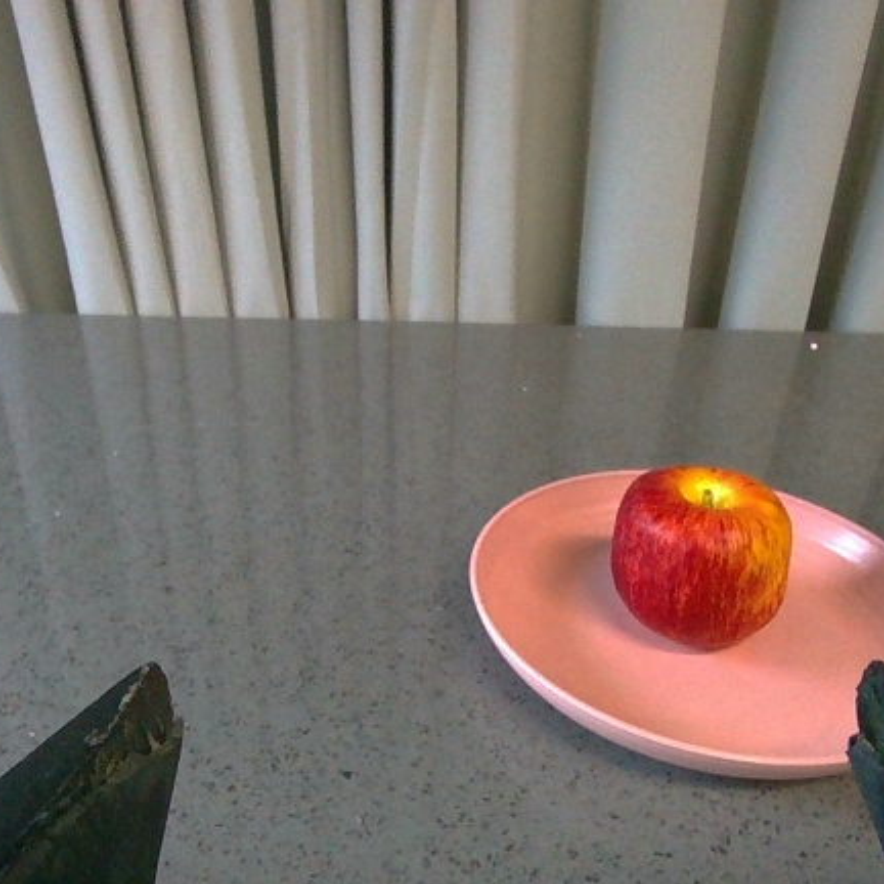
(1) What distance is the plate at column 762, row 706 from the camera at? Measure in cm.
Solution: 30.9 centimetres
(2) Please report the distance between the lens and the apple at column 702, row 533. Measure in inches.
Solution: 11.9 inches
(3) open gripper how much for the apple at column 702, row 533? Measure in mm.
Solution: 67 millimetres
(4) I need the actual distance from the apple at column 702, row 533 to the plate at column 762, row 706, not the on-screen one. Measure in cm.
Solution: 7.1 centimetres
